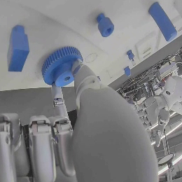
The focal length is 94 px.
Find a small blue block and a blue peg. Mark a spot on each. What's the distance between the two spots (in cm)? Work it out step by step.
Small blue block: at (17, 48), depth ≈ 5.1 cm
Blue peg: at (104, 25), depth ≈ 6.6 cm
Gap in the image plane ≈ 6.6 cm
Depth gap = 6.6 - 5.1 = 1.5 cm
Total distance = sqrt(gap in the image plane^2 + depth gap^2) = sqrt(6.6^2 + 1.5^2) = 6.8 cm
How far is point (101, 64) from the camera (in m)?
0.19
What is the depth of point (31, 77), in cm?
12.8
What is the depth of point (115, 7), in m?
0.07
